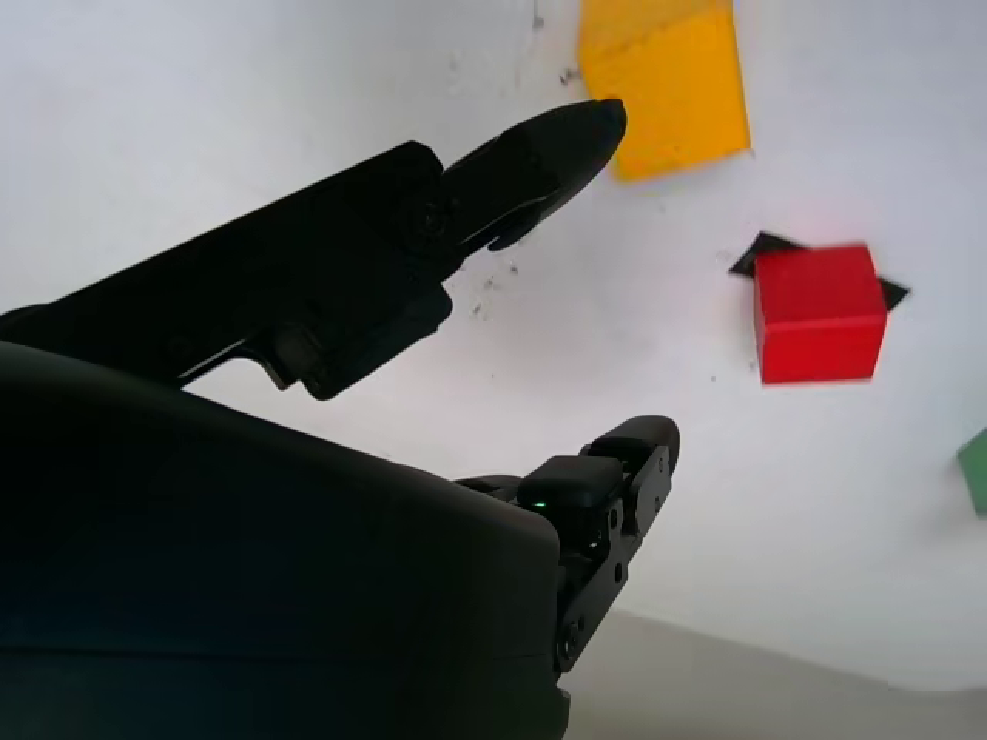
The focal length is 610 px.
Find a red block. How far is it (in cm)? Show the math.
Location: (821, 309)
Endpoints: (818, 249), (823, 380)
Size in pixels = sqrt((823 - 818)**2 + (380 - 249)**2) = 131 px
True size ~ 6.1 cm
Depth = focal length * true size / size in pixels = 610 * 6.1 / 131 = 28.4 cm
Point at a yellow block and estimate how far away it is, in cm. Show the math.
Location: (663, 54)
Endpoints: (590, 92), (740, 71)
Size in pixels = sqrt((740 - 590)**2 + (92 - 71)**2) = 151 px
True size ~ 4.5 cm
Depth = focal length * true size / size in pixels = 610 * 4.5 / 151 = 18.2 cm
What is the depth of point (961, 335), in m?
0.312
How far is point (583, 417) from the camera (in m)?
0.431
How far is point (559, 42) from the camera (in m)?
0.231
